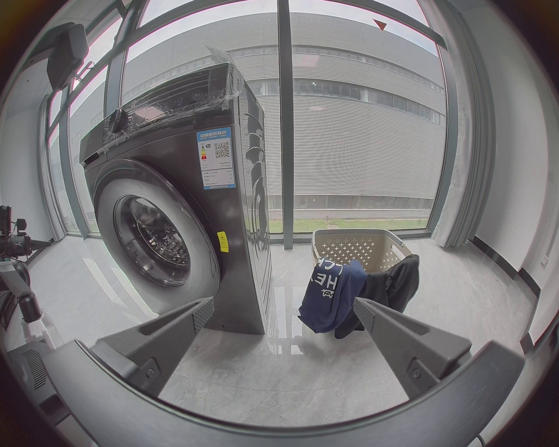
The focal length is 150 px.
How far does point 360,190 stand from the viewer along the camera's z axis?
107.6cm

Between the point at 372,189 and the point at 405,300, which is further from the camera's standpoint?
the point at 372,189

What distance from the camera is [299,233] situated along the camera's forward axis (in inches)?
48.07

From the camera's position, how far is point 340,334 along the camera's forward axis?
47.9 centimetres

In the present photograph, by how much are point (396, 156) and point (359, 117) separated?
1.410ft

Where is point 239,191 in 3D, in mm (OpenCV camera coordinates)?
(-77, -61, 281)

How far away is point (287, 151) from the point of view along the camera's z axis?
2.691 ft

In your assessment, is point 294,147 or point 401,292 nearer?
point 401,292

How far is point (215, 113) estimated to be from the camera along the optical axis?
21.2cm

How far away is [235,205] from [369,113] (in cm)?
115.7

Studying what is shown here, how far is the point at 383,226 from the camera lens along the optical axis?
1.21 meters

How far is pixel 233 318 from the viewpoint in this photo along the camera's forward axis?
19.00 inches

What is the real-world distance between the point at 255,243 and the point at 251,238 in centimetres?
4.6

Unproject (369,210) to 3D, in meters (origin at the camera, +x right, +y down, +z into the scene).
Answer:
(0.742, -0.108, 1.149)

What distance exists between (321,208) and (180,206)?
1.03 m

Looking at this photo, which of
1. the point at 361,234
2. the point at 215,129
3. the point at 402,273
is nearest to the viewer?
the point at 215,129

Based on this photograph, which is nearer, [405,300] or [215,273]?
[215,273]

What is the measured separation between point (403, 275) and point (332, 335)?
0.38 m

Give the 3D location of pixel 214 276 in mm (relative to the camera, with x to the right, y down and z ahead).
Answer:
(-154, 124, 333)

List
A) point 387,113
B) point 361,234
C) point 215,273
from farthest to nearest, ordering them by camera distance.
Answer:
point 387,113 > point 361,234 > point 215,273

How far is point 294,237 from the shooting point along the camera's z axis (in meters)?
1.18

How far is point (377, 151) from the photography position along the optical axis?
94.1 cm

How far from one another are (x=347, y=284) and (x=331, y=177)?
0.84 m
